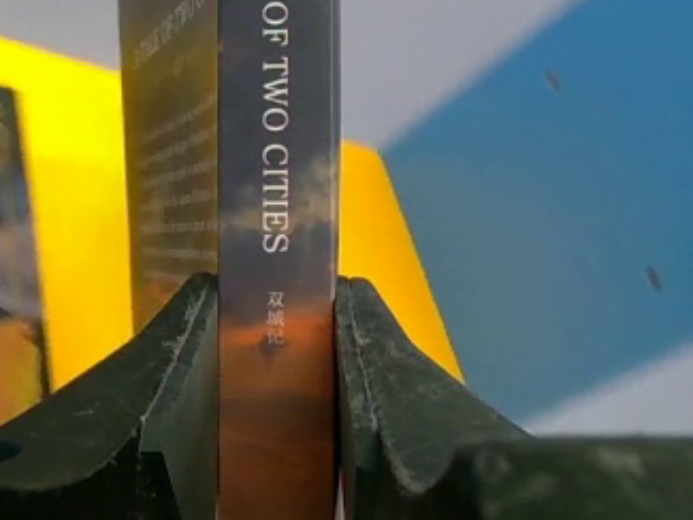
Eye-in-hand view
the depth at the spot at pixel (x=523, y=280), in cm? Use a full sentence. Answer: From the viewpoint of this photo, the spot at pixel (x=523, y=280) is 47.8 cm away.
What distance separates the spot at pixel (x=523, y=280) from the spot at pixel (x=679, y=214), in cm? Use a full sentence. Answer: The direct distance between the spot at pixel (x=523, y=280) and the spot at pixel (x=679, y=214) works out to 9.5 cm.
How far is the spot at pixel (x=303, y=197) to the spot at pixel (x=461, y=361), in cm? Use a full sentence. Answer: The estimated distance from the spot at pixel (x=461, y=361) to the spot at pixel (x=303, y=197) is 38.3 cm.
